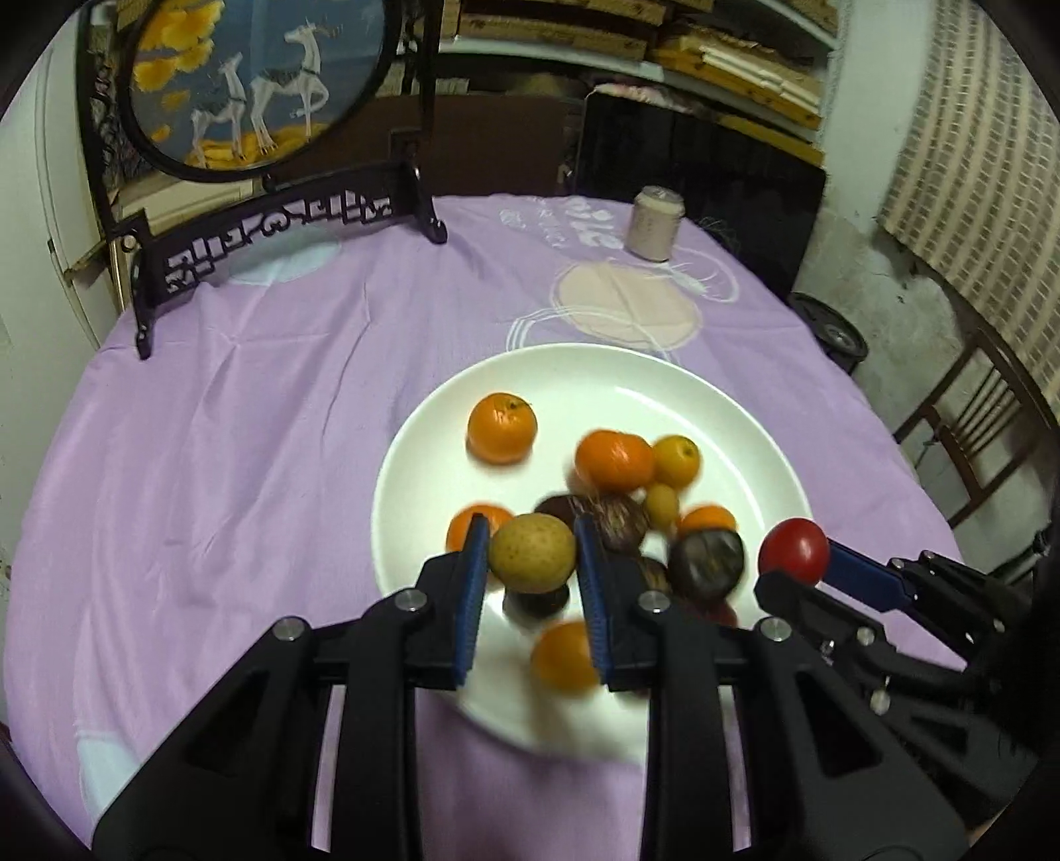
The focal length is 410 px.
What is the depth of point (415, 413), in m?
0.22
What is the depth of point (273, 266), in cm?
38.9
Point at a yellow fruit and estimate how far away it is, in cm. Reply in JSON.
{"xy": [675, 452], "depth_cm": 22.3}
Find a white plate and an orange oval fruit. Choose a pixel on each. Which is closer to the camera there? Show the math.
White plate: at (580, 390), depth ≈ 28.1 cm
Orange oval fruit: at (502, 422), depth ≈ 22.3 cm
Compare the depths: 22.3 < 28.1
Answer: orange oval fruit
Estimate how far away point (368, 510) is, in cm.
21.6
